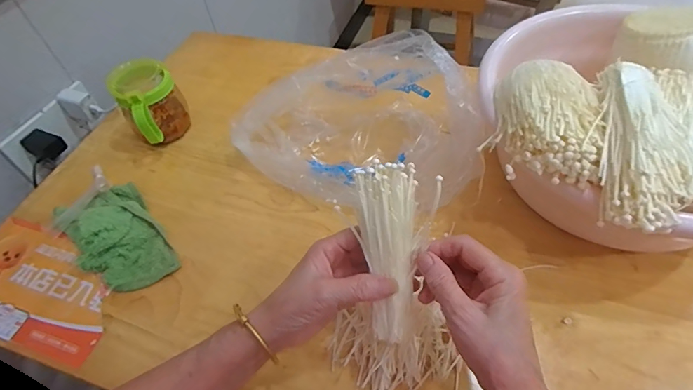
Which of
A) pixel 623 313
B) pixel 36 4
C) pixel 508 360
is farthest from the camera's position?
pixel 36 4

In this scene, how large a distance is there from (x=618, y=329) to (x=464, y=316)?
0.22 m

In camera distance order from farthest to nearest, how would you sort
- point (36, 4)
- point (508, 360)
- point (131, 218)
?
point (36, 4)
point (131, 218)
point (508, 360)

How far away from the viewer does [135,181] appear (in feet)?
1.83

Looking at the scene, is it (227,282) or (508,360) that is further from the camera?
(227,282)

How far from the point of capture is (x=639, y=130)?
31.0cm

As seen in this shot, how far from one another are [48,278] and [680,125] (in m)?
0.66

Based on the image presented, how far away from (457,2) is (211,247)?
5.064ft

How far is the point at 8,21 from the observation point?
576 mm

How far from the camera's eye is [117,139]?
1.970ft

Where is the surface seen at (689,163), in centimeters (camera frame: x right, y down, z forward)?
(27.2, -2.5, 31.8)

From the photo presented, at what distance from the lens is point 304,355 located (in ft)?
1.30

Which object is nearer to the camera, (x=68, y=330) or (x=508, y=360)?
(x=508, y=360)

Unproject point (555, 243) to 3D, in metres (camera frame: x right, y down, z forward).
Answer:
(0.239, 0.055, 0.456)

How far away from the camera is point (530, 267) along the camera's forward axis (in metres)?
0.44

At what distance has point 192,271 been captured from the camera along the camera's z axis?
0.46 m

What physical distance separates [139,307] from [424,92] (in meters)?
0.46

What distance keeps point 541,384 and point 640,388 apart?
183mm

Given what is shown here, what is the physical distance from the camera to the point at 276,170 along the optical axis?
21.21 inches

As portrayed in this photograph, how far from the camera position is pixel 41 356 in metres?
0.41

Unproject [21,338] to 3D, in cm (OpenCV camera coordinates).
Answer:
(-34.8, 15.4, 42.9)

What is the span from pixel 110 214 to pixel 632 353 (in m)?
0.58

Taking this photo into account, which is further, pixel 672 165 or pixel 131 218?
pixel 131 218
